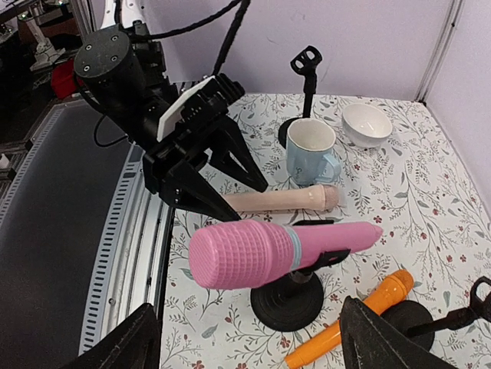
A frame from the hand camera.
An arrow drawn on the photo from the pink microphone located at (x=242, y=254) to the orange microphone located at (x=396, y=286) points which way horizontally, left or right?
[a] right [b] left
[a]
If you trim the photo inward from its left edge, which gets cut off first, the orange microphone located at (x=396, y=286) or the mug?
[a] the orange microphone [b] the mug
[b]
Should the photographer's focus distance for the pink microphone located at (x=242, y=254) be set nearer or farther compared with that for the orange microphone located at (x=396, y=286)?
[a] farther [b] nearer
[b]
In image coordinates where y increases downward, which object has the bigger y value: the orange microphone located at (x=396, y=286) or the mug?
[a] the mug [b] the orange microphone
[b]
